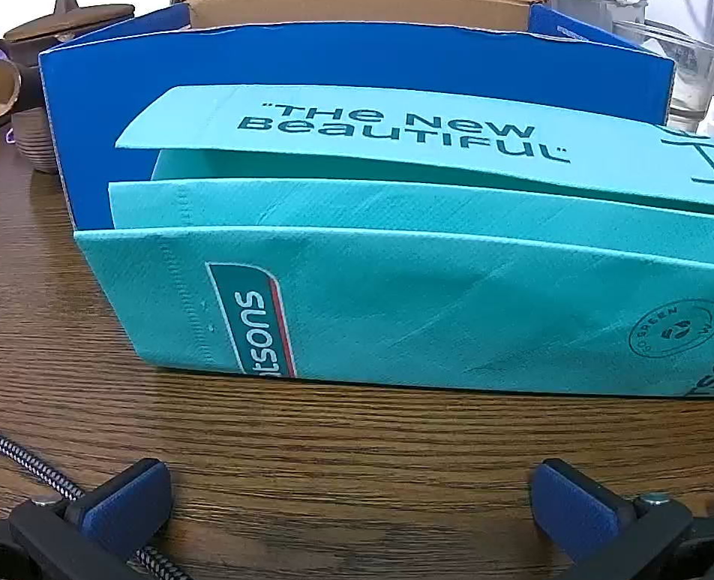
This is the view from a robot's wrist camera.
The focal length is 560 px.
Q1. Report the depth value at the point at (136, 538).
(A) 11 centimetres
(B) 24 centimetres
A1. A

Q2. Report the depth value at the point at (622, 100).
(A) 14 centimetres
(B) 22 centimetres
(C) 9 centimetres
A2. B

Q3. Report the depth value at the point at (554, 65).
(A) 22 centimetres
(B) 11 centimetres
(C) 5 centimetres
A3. A

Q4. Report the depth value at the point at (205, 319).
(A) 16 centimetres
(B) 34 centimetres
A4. A

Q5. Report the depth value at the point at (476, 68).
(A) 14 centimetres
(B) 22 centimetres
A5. B

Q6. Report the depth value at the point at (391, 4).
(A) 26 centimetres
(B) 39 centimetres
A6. B

